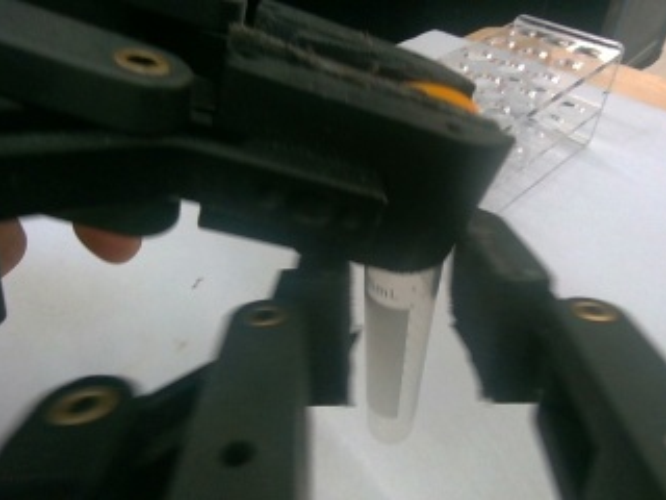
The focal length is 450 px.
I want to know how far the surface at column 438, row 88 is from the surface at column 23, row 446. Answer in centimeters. It's about 7.6 centimeters.
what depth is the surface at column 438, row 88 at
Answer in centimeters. Roughly 7.4 centimeters.
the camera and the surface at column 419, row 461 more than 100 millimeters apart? Yes
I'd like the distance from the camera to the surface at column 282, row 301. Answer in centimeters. Depth: 8.0 centimeters.
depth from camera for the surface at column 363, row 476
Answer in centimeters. Roughly 18.1 centimeters from the viewpoint.
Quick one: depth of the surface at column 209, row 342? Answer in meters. About 0.233 meters.
